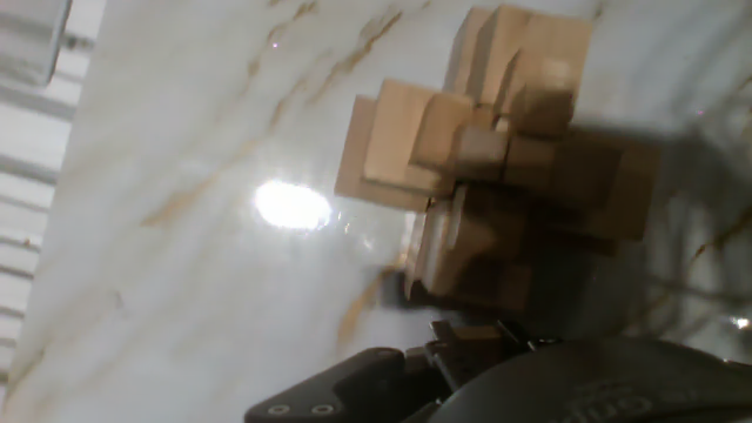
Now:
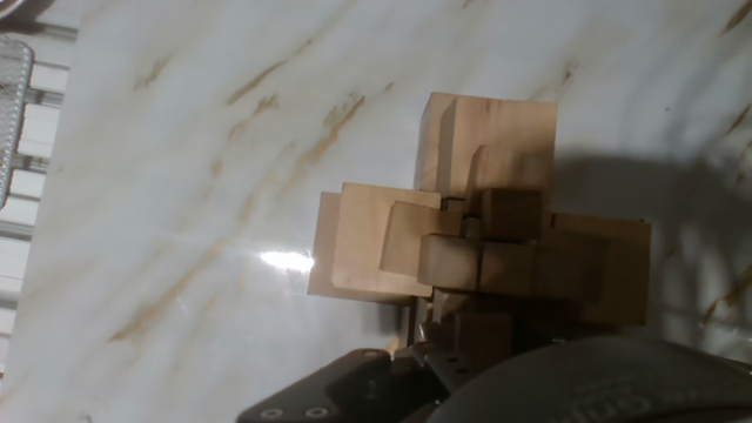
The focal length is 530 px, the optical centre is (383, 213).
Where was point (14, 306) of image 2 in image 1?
[54, 182]
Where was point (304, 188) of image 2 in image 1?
[335, 97]
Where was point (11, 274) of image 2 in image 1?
[51, 150]
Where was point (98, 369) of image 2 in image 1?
[129, 248]
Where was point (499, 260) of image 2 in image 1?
[524, 153]
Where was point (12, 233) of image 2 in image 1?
[54, 112]
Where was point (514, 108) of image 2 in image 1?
[551, 23]
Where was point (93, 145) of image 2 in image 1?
[136, 34]
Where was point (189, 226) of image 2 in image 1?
[223, 122]
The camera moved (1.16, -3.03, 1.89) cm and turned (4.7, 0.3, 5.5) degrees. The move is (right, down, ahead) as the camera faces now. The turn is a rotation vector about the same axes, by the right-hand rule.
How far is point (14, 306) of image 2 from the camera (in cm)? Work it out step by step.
In image 1: (54, 182)
Lens distortion: small
With the camera's turn undone = (54, 182) rotated by (-4.7, -0.3, -5.5) degrees = (50, 257)
Disparity in y = 257 - 306 = -49 px
Pixels from centre = 257 - 213 = 44 px
Depth = (focal length * move down - pixels from centre * move ahead) / disparity = (530 * (-3.03) - 44 * 1.89) / (-49) = (-1605.9 - 83.16) / (-49) = -1689.06 / (-49) = 34.5 cm
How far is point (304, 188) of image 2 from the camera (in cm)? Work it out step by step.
In image 1: (335, 97)
Lens distortion: small
With the camera's turn undone = (335, 97) rotated by (-4.7, -0.3, -5.5) degrees = (324, 147)
Disparity in y = 147 - 188 = -41 px
Pixels from centre = 147 - 213 = -66 px
Depth = (focal length * move down - pixels from centre * move ahead) / disparity = (530 * (-3.03) - (-66) * 1.89) / (-41) = (-1605.9 - (-124.74)) / (-41) = -1481.16 / (-41) = 36.1 cm
